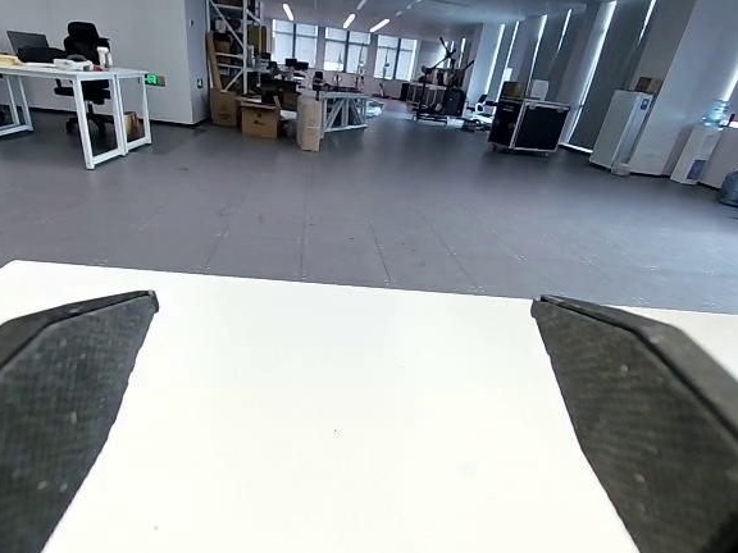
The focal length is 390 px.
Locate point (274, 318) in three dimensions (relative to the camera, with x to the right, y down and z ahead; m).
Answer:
(-0.096, 0.042, 0.390)

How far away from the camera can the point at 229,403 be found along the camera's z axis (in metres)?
0.286

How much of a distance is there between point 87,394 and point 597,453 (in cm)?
9.5

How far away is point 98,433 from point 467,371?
1.062ft

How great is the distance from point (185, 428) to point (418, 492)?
0.162 meters

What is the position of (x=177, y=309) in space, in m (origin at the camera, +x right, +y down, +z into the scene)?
(-0.191, 0.033, 0.380)

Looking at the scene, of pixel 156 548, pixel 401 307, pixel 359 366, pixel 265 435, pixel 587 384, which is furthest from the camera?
pixel 401 307

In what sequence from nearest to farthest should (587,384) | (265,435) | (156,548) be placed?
(587,384)
(156,548)
(265,435)

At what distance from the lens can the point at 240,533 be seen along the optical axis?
0.684 feet

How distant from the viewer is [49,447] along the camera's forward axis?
59 mm

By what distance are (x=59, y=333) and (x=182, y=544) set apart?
195 millimetres

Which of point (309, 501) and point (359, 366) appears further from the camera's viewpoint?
point (359, 366)

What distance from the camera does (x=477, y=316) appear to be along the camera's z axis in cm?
44.2

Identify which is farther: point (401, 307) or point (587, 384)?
point (401, 307)

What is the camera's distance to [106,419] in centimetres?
7.5

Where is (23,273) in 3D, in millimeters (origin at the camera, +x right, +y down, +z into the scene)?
(-370, -3, 403)

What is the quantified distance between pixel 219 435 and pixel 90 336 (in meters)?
0.219

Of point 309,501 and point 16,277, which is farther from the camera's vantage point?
point 16,277

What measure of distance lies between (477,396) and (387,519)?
138 mm

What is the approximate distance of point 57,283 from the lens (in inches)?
15.51

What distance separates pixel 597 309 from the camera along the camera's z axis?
79mm

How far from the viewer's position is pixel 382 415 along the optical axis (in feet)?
0.978

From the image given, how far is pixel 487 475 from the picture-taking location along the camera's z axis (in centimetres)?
26.4
